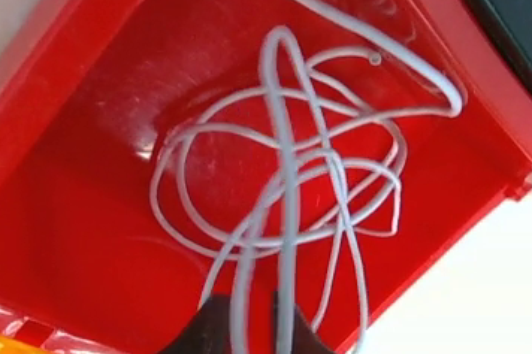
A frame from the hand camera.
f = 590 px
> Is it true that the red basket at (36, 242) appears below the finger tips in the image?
No.
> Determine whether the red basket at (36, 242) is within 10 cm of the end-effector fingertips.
Yes.
